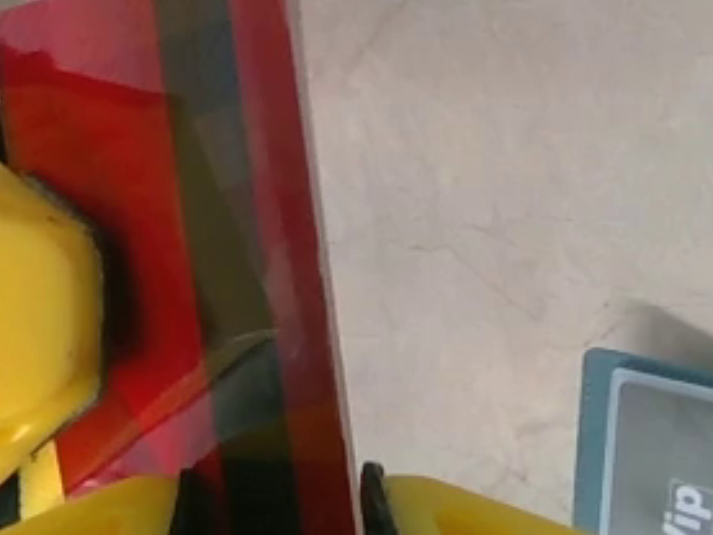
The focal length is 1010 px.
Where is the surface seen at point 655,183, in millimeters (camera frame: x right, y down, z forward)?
(105, -30, 365)

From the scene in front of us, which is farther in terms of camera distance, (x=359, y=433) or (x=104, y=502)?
(x=359, y=433)

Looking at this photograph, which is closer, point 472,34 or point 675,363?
point 675,363

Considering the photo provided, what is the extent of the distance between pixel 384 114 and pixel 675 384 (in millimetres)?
207

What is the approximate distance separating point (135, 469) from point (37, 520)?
0.01 metres

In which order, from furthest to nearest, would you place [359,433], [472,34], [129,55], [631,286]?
[359,433] > [472,34] > [631,286] > [129,55]

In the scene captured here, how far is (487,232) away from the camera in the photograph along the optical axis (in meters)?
0.44

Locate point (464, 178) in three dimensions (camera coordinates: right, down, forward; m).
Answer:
(0.047, -0.040, 0.450)

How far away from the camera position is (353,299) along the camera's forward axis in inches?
20.78

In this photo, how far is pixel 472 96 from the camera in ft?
1.44

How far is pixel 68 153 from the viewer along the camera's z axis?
9.2cm

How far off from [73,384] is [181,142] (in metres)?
0.03

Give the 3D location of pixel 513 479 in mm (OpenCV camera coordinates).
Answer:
(64, 87, 440)

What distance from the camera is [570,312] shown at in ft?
1.33

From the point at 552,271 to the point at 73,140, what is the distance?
0.34 m

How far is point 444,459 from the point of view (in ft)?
1.57

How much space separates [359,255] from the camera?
523 mm

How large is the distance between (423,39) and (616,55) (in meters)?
0.11

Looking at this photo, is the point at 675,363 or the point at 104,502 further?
the point at 675,363

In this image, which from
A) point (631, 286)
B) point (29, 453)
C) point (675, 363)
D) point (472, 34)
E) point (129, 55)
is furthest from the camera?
point (472, 34)

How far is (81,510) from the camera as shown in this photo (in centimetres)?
8.3

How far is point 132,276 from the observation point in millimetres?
89

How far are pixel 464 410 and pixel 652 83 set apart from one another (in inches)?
6.77
